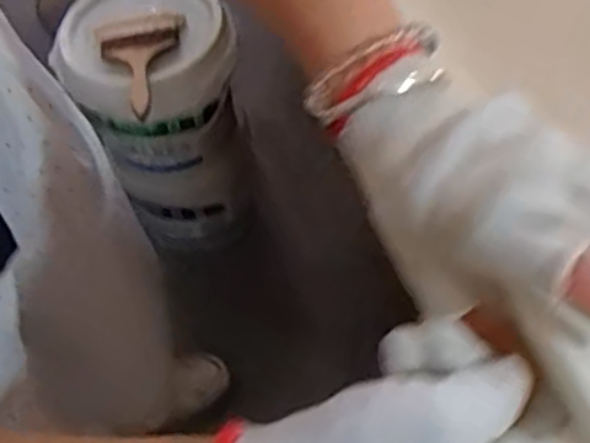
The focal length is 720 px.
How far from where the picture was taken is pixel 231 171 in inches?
48.87

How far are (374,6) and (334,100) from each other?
0.154 ft

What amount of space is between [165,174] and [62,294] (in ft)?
1.671

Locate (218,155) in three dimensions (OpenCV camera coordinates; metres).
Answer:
(-0.132, -0.114, 1.237)

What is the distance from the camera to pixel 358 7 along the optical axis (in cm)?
32.7

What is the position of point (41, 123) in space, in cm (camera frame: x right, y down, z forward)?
(-20.8, -8.0, 58.7)

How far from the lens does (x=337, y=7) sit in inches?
12.93

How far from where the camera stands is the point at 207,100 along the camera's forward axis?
3.497ft

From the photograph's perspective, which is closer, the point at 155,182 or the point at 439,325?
the point at 439,325

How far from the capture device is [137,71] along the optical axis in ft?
3.309

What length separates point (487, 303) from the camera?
296 millimetres

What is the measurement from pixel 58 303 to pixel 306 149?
1.036m

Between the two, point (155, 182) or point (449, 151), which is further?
point (155, 182)

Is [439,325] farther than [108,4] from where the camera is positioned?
No

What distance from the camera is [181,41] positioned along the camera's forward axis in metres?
1.041

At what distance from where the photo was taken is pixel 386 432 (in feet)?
0.811

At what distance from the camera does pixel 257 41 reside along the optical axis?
66.21 inches

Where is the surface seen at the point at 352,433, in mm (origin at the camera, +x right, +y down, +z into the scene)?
(19, 71, 250)

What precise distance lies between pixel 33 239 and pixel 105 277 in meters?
0.131

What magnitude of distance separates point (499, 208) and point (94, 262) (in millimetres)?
554

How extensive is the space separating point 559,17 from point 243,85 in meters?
1.318
